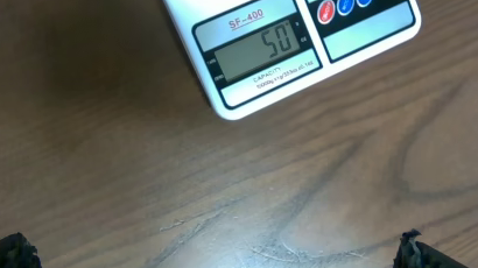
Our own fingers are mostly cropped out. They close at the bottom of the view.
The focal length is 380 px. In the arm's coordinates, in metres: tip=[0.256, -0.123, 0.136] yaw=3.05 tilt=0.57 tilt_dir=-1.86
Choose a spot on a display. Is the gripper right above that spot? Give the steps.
Display: pixel (268, 46)
Spot straight below the gripper: (189, 206)
Error right in the image ≈ 0.046 m
Error up in the image ≈ 0.099 m
Image right, in the arm's axes = (cos(yaw), sin(yaw)) = (cos(3.05), sin(3.05)) = (-0.996, 0.091)
Image up, in the arm's axes = (-sin(yaw), cos(yaw)) = (-0.091, -0.996)
Move = error right · image right + error up · image up = 0.046 · (-0.996, 0.091) + 0.099 · (-0.091, -0.996) = (-0.055, -0.094) m
New position = tip + move = (0.256, -0.123) + (-0.055, -0.094) = (0.201, -0.217) m
Length of the move = √((-0.055)² + (-0.094)²) = 0.109 m
Lined up (within 0.02 m)? 0.109 ≥ 0.02, so no
